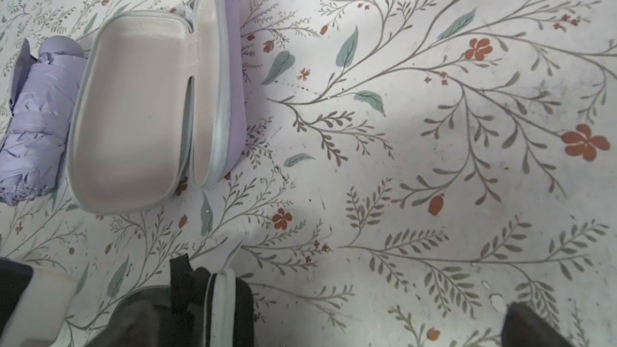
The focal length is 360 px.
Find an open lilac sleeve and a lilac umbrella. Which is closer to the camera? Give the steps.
Open lilac sleeve: pixel (131, 107), depth ≈ 31.8 cm
Lilac umbrella: pixel (38, 118), depth ≈ 36.1 cm
Compare the depths: 31.8 < 36.1
Closer: open lilac sleeve
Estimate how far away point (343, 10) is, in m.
0.285
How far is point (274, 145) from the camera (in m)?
0.269
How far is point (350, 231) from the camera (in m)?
0.222
